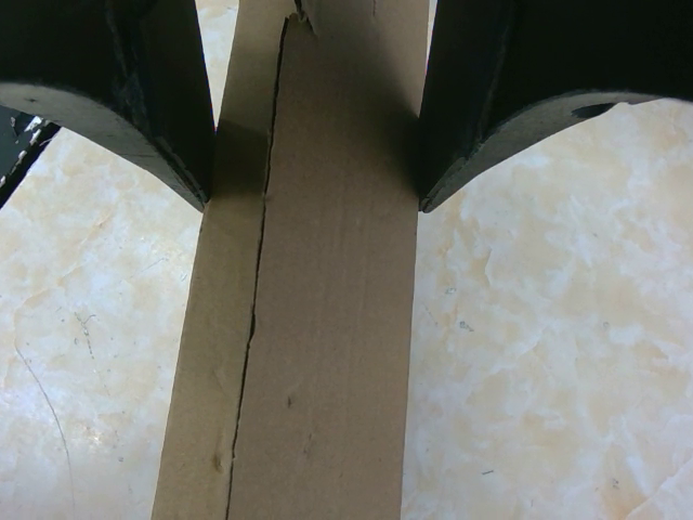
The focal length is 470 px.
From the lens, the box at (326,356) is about 0.107 meters away.
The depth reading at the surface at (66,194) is 0.302 meters.
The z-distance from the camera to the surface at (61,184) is 0.303 meters.
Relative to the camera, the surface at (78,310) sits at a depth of 0.286 meters.
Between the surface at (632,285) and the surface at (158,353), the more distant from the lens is the surface at (632,285).
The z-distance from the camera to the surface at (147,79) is 0.084 meters.
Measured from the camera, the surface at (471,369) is 0.310 meters away.
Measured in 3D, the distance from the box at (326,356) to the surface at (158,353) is 0.216 meters.
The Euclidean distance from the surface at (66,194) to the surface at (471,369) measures 0.294 meters.
